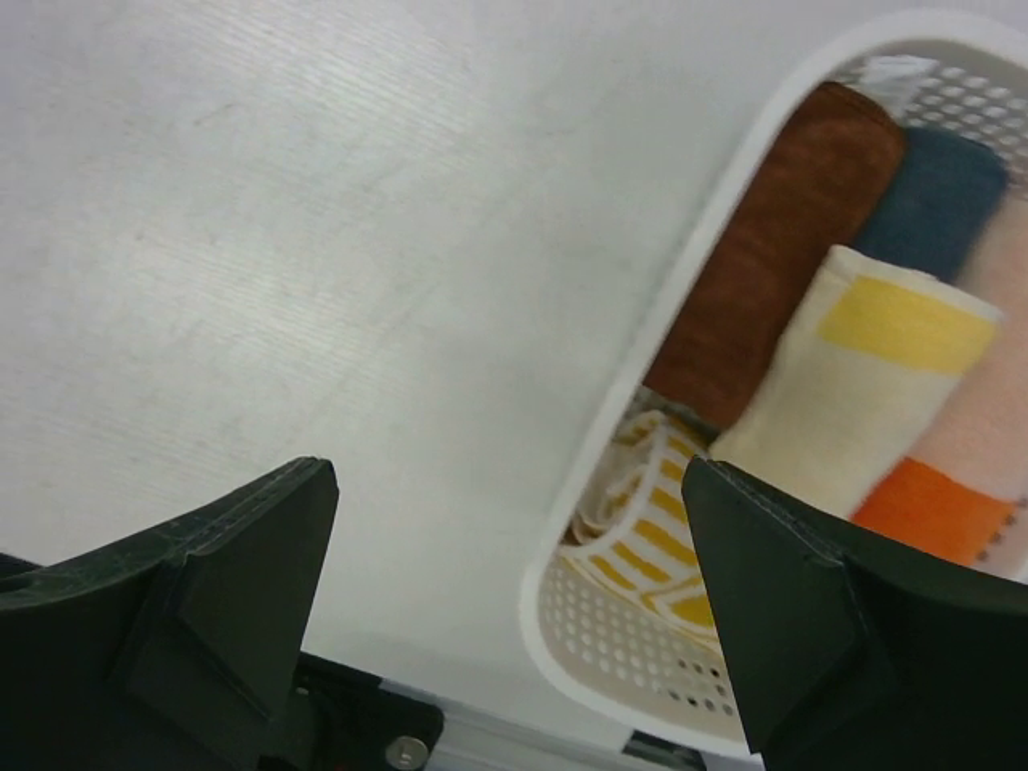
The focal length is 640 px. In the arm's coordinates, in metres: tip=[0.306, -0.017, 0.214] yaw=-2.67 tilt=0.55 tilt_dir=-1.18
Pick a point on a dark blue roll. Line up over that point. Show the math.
Dark blue roll: pixel (950, 201)
Spot straight below the gripper: (483, 297)
Gap right in the picture ≈ 0.206 m
Gap up in the picture ≈ 0.057 m
Picture right, in the arm's axes = (cos(yaw), sin(yaw)) = (cos(-2.67), sin(-2.67)) = (-0.891, -0.454)
Picture up, in the arm's axes = (-sin(yaw), cos(yaw)) = (0.454, -0.891)
Move = gap right · picture right + gap up · picture up = 0.206 · (-0.891, -0.454) + 0.057 · (0.454, -0.891) = (-0.158, -0.144) m
New position = tip + move = (0.306, -0.017) + (-0.158, -0.144) = (0.148, -0.161) m
Distance to move = √((-0.158)² + (-0.144)²) = 0.214 m
Already lined up (within 0.02 m)? 0.214 ≥ 0.02, so no
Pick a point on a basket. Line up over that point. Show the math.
Basket: pixel (627, 662)
Spot straight below the gripper: (483, 297)
Gap right in the picture ≈ 0.079 m
Gap up in the picture ≈ -0.197 m
Picture right, in the arm's axes = (cos(yaw), sin(yaw)) = (cos(-2.67), sin(-2.67)) = (-0.891, -0.454)
Picture up, in the arm's axes = (-sin(yaw), cos(yaw)) = (0.454, -0.891)
Move = gap right · picture right + gap up · picture up = 0.079 · (-0.891, -0.454) + (-0.197) · (0.454, -0.891) = (-0.160, 0.140) m
New position = tip + move = (0.306, -0.017) + (-0.160, 0.140) = (0.146, 0.123) m
Distance to move = √((-0.160)² + 0.140²) = 0.213 m
Already lined up (within 0.02 m)? 0.213 ≥ 0.02, so no
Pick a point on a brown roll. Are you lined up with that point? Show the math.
Brown roll: pixel (773, 240)
Spot straight below the gripper: (483, 297)
Gap right in the picture ≈ 0.127 m
Gap up in the picture ≈ 0.038 m
Picture right, in the arm's axes = (cos(yaw), sin(yaw)) = (cos(-2.67), sin(-2.67)) = (-0.891, -0.454)
Picture up, in the arm's axes = (-sin(yaw), cos(yaw)) = (0.454, -0.891)
Move = gap right · picture right + gap up · picture up = 0.127 · (-0.891, -0.454) + 0.038 · (0.454, -0.891) = (-0.096, -0.092) m
New position = tip + move = (0.306, -0.017) + (-0.096, -0.092) = (0.210, -0.109) m
Distance to move = √((-0.096)² + (-0.092)²) = 0.133 m
Lined up (within 0.02 m)? 0.133 ≥ 0.02, so no
